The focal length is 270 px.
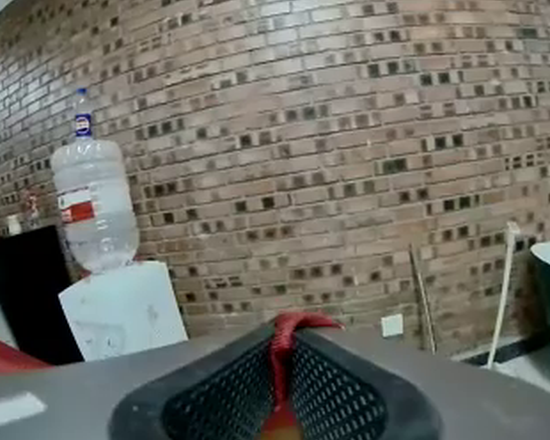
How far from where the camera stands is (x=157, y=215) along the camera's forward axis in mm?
1086

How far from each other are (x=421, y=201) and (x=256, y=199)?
24.91 inches

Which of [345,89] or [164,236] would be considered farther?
[164,236]

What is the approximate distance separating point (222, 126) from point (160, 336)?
31.66 inches

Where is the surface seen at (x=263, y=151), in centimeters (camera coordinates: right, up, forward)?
(-4.4, 25.3, 97.0)

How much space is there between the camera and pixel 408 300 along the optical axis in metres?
1.04

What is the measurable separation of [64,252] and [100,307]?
68.2 cm

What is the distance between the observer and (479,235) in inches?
36.85

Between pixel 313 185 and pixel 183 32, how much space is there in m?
0.81

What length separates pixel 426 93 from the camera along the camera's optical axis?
0.84 meters

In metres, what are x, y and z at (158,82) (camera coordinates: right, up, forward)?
(-0.477, 0.548, 0.957)

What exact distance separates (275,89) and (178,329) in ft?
3.28

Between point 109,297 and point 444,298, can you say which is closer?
point 109,297

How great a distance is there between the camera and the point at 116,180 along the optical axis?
2.710 ft

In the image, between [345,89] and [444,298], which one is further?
[444,298]

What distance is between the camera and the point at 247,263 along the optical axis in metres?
1.08

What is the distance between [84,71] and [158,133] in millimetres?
529

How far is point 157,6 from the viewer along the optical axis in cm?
88.1

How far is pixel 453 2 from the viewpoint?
734 millimetres

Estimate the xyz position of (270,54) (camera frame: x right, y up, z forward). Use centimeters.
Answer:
(-2.0, 61.3, 88.3)

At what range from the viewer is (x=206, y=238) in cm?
107.9
